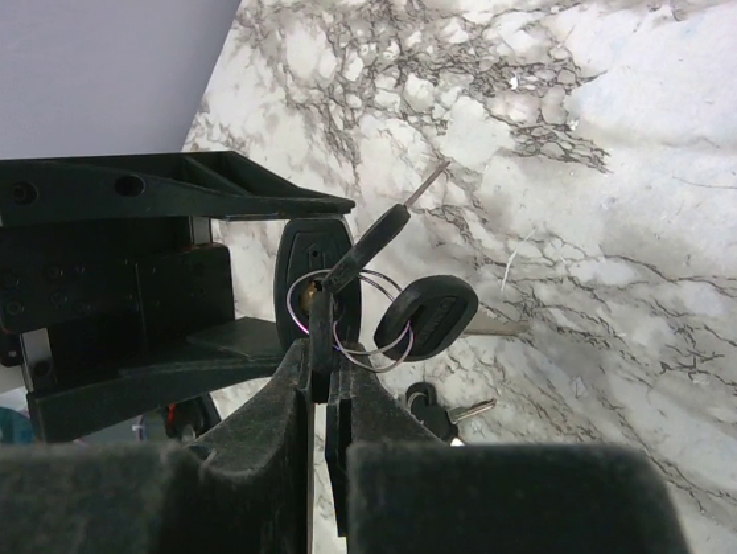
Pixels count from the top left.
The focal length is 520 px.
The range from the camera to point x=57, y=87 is 63 centimetres.
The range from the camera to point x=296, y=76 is 52 centimetres.
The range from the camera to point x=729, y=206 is 24 centimetres.
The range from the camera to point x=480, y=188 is 34 centimetres.
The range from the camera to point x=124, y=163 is 20 centimetres.
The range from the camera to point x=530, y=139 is 32 centimetres.
